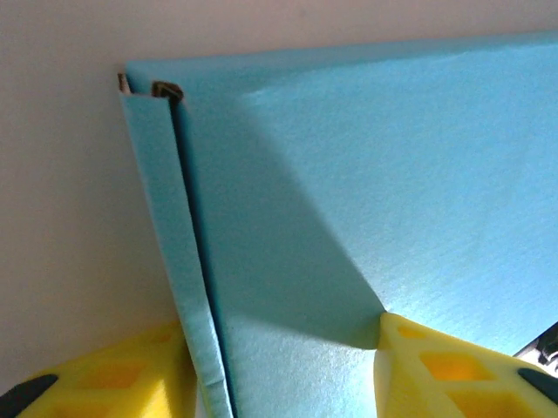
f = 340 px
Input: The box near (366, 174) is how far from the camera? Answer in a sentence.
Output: The photo places the box near (366, 174) at a depth of 7.9 centimeters.
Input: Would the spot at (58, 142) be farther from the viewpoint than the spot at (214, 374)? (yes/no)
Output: No
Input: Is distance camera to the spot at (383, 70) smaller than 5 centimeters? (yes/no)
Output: No
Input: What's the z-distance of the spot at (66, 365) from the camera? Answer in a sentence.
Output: The camera sees the spot at (66, 365) at a depth of 6.8 centimeters.
